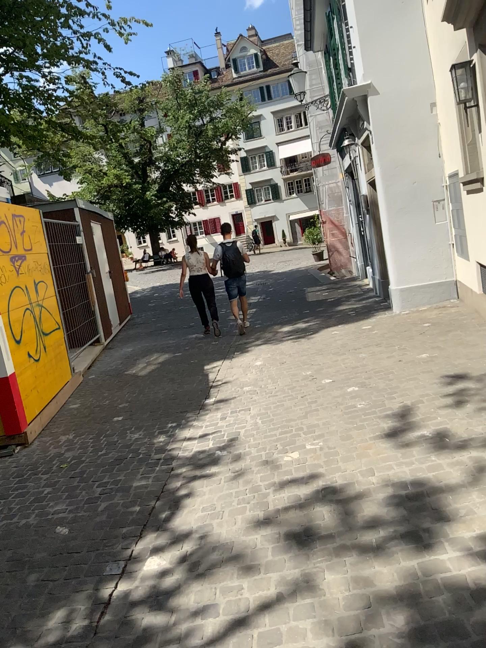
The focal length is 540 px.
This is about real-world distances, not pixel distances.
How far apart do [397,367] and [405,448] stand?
1585 millimetres

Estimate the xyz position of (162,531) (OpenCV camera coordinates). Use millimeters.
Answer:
(-432, 1105, 2855)

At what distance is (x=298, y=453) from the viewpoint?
11.3 ft

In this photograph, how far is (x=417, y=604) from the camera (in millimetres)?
1900

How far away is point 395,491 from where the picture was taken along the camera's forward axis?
8.77 feet

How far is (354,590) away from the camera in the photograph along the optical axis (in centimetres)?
206

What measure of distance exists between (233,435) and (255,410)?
19.6 inches

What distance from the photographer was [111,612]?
229 cm

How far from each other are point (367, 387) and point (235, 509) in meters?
1.80

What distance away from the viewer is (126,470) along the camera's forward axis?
3748 mm

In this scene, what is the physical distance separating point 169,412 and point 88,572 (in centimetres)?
232

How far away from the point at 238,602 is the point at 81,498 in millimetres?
1623

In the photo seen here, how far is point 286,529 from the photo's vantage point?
2.59 m

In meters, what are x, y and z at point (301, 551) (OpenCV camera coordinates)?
(0.25, 1.01, 2.38)

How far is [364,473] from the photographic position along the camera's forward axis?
2.94 metres

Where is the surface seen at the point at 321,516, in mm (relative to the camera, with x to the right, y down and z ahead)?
(376, 942, 2623)

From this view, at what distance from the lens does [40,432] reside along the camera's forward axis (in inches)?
191
